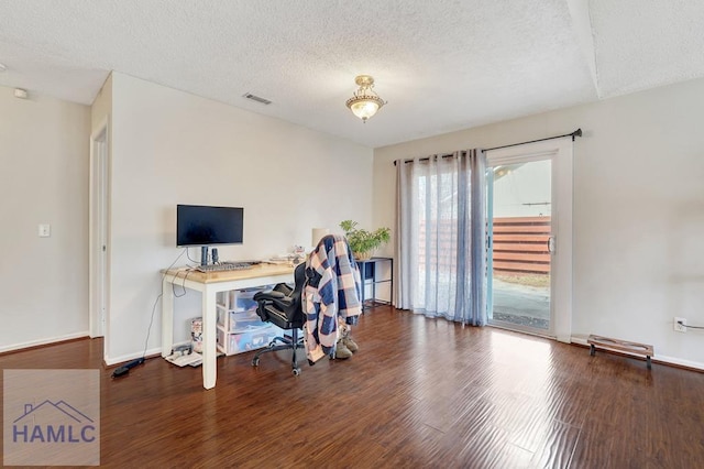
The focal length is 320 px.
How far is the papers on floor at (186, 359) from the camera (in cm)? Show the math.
Endpoints: (165, 359), (202, 358)
Physical size ≈ 32.5 cm
Apparent size = √((202 - 165)² + (359 - 358)²) = 37 px
Depth = focal length × physical size / apparent size = 320 × 32.5 / 37 = 281.1 cm
